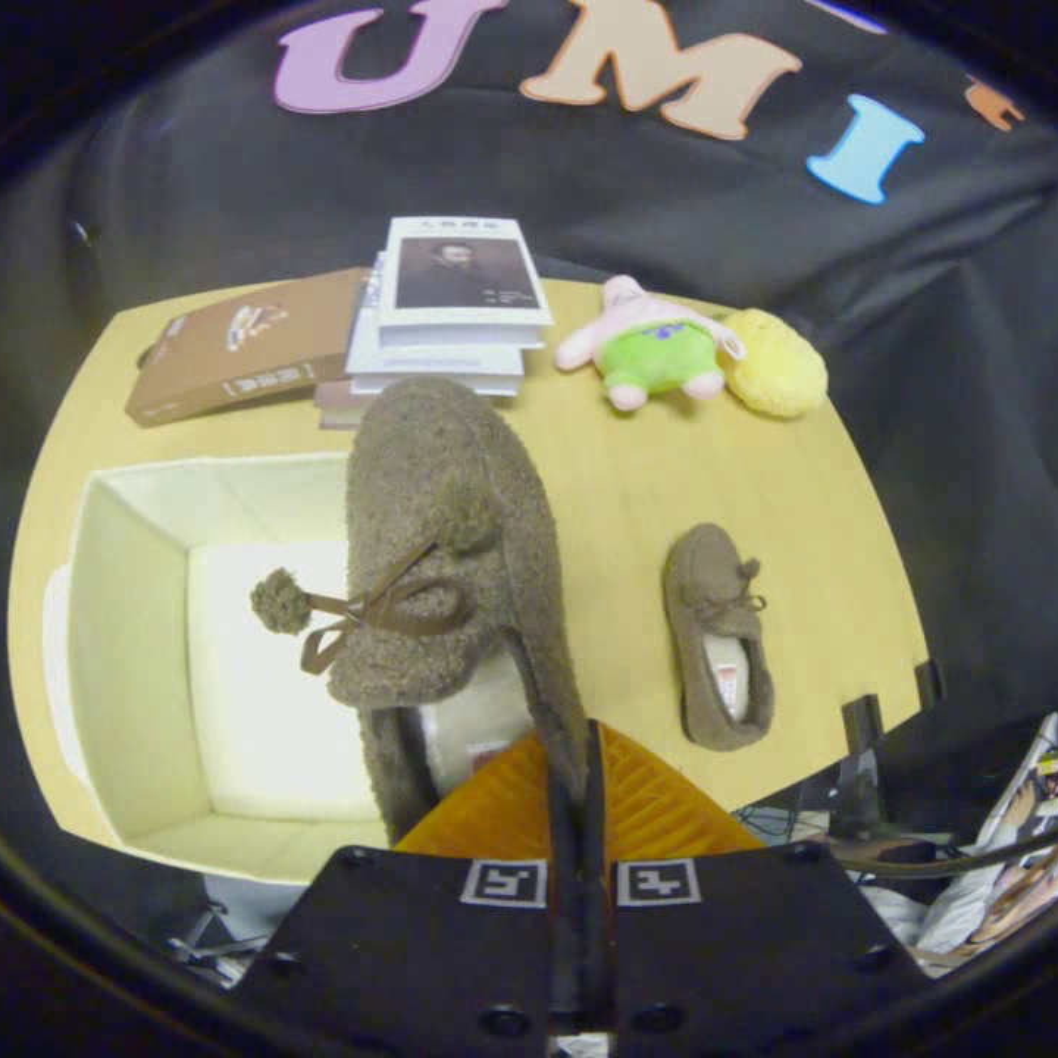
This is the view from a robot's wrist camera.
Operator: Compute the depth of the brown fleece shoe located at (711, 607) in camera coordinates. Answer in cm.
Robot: 39 centimeters
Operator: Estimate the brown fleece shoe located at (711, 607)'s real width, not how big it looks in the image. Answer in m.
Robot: 0.07 meters
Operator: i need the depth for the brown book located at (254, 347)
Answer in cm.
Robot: 37 centimeters
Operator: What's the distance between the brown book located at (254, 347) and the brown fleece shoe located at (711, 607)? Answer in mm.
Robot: 533 millimeters
